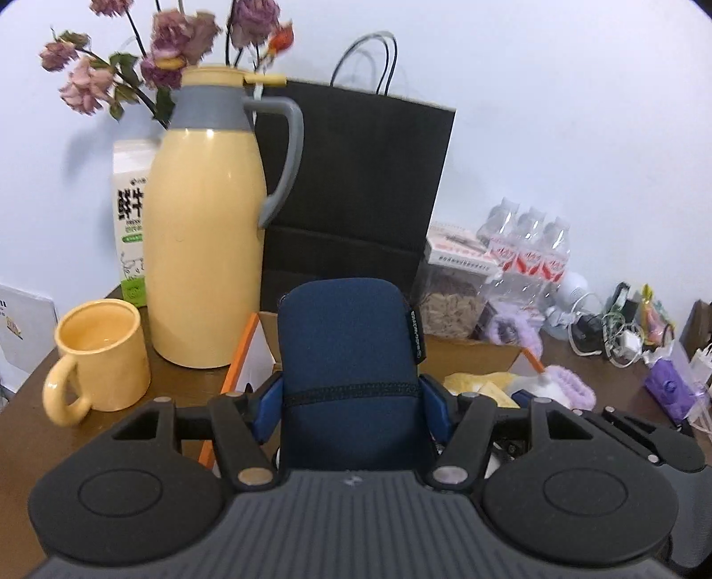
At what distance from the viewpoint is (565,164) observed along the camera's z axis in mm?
501

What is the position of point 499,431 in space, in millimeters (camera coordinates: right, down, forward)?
(46, 42, 92)

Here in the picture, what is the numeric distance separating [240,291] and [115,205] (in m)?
0.215

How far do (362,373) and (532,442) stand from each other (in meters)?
0.077

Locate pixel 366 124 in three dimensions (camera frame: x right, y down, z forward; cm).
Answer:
(1.6, -22.2, 38.5)

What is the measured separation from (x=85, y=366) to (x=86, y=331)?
72 mm

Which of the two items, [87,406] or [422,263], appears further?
[422,263]

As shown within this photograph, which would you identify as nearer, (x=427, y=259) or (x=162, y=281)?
(x=162, y=281)

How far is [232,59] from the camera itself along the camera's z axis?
395mm

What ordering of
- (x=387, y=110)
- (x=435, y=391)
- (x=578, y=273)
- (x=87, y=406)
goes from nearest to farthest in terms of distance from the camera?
(x=435, y=391), (x=87, y=406), (x=387, y=110), (x=578, y=273)

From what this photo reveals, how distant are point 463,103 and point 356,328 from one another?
0.490 metres

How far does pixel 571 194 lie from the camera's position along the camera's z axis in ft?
1.730

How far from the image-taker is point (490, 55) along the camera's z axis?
41.4 centimetres

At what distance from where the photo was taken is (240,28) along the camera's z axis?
25.3 centimetres

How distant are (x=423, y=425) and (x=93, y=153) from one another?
2.324ft

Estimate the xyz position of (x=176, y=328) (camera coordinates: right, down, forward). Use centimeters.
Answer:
(-18.7, 3.2, 31.4)

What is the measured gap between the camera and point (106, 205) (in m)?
0.500

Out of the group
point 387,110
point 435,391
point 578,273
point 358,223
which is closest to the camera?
point 435,391

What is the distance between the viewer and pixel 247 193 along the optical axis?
0.960 feet

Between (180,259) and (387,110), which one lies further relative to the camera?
(387,110)

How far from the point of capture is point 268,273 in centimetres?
46.5

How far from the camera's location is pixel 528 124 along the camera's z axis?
18.51 inches

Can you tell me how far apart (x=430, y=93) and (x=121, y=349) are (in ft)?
1.776
